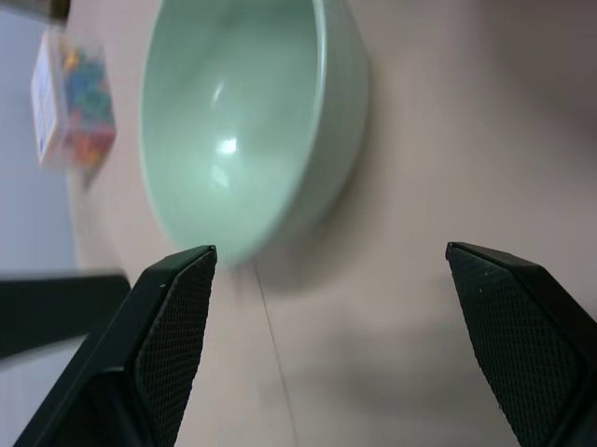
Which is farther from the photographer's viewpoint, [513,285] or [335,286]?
[335,286]

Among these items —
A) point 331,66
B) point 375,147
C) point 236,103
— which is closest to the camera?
point 331,66

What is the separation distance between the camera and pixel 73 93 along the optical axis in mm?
382

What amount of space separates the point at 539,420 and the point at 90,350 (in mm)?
79

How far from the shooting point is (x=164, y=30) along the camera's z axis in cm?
18.8

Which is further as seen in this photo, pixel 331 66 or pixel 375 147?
pixel 375 147

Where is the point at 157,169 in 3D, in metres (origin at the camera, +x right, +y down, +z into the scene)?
(-0.079, -0.031, 0.208)

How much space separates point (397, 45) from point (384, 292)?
0.101 m

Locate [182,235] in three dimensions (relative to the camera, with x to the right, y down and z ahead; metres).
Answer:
(-0.058, 0.005, 0.187)

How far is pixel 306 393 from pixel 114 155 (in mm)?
363

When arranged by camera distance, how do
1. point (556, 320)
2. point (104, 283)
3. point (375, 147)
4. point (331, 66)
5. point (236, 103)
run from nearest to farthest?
point (556, 320), point (331, 66), point (375, 147), point (236, 103), point (104, 283)

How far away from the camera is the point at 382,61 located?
152mm

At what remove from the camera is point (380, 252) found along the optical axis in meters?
0.157

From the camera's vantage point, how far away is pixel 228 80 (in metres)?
0.214

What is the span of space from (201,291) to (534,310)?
70 mm

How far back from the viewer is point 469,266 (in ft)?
0.301

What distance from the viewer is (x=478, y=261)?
8.8 cm

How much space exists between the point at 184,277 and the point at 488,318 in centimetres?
6.8

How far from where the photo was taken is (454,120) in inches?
5.20

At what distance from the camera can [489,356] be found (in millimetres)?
83

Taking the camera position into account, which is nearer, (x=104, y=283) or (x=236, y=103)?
(x=236, y=103)

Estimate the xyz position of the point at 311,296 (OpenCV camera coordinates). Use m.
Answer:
(0.007, 0.037, 0.194)

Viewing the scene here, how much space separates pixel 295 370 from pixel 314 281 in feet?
0.186
